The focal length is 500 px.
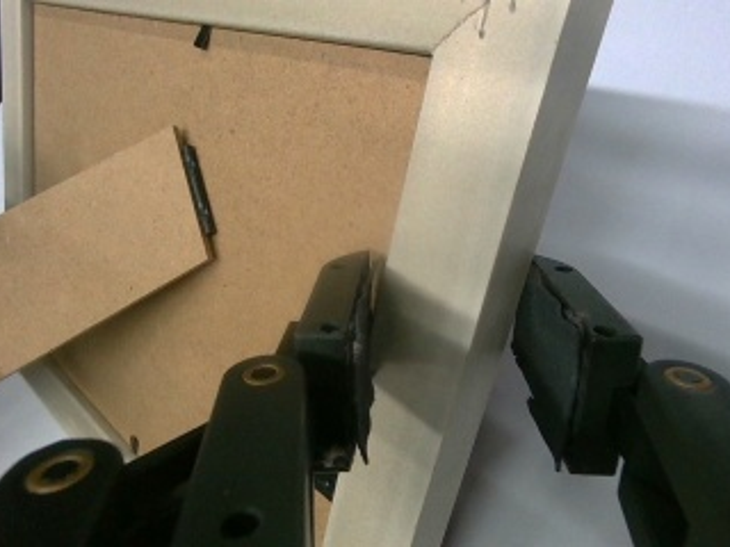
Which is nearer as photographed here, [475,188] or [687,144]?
[475,188]

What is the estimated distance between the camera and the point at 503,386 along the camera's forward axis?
163 mm

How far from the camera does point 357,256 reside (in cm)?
10.1

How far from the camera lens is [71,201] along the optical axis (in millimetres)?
179

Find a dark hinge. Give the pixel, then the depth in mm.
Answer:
(199, 192), 172 mm

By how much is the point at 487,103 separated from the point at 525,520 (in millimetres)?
123

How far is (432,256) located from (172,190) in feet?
0.38

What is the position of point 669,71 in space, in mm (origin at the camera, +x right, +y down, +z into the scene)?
(110, -73, 172)

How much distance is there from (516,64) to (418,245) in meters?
0.04

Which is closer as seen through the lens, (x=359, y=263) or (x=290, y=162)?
(x=359, y=263)

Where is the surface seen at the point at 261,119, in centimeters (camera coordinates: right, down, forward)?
(-2.9, -4.4, 14.2)

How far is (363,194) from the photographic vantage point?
0.370 feet

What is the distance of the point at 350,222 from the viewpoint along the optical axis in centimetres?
11.8

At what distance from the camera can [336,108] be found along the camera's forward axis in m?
0.12

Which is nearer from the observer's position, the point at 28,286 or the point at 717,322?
the point at 717,322

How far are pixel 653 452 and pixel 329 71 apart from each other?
99 mm

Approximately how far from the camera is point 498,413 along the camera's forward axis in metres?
0.16

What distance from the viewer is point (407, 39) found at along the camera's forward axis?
92 millimetres
